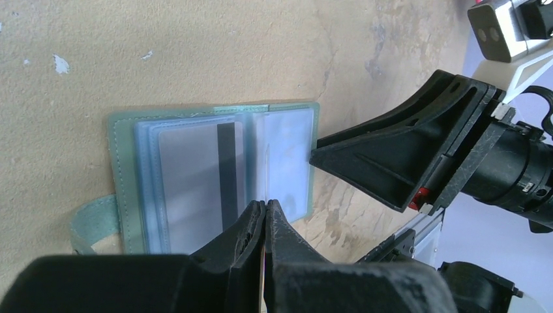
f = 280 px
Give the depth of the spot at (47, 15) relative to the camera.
4.4 in
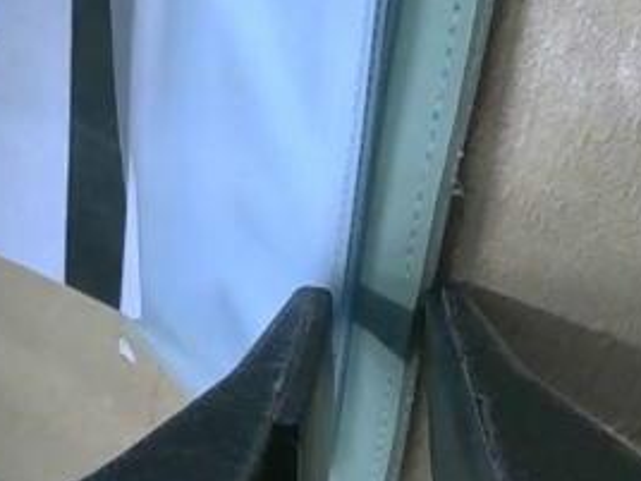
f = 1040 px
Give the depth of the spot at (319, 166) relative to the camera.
5.8 in
